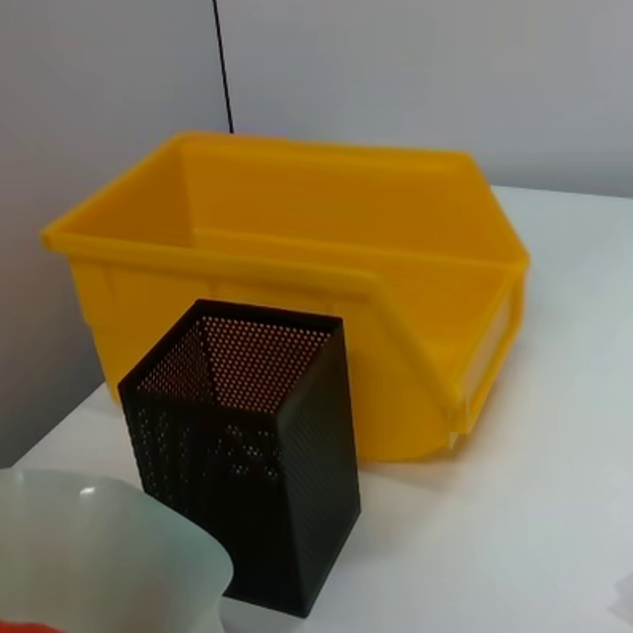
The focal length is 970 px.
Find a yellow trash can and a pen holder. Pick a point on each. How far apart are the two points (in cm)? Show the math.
Yellow trash can: at (394, 241), depth ≈ 55.2 cm
Pen holder: at (252, 477), depth ≈ 37.6 cm
Offset in the image plane ≈ 13.3 cm
Depth offset = 55.2 - 37.6 = 17.6 cm
Straight-line distance = sqrt(offset in the image plane^2 + depth offset^2) = sqrt(13.3^2 + 17.6^2) = 22.1 cm
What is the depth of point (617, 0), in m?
0.68
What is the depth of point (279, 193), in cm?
56.7
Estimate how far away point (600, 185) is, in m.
0.75
